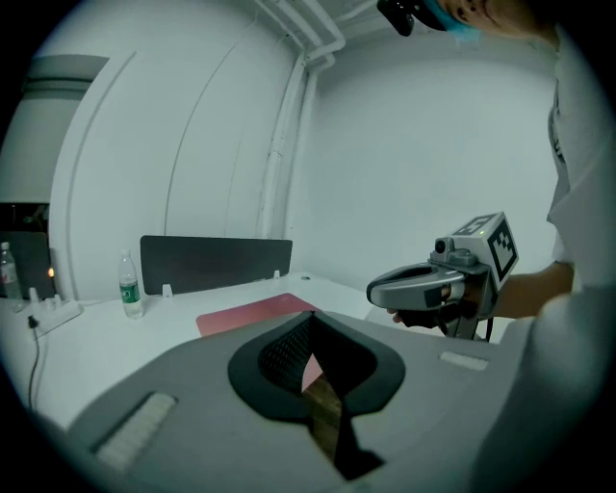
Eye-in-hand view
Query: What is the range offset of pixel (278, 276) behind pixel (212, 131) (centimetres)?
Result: 36.1cm
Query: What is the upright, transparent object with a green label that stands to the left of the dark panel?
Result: A plastic bottle
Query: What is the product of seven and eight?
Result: Fifty-six
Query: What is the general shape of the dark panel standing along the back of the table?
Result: Rectangular
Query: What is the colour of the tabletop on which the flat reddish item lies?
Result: White
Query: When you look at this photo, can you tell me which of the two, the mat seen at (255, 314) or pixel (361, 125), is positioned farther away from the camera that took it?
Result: pixel (361, 125)
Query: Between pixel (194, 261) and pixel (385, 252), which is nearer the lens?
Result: pixel (194, 261)
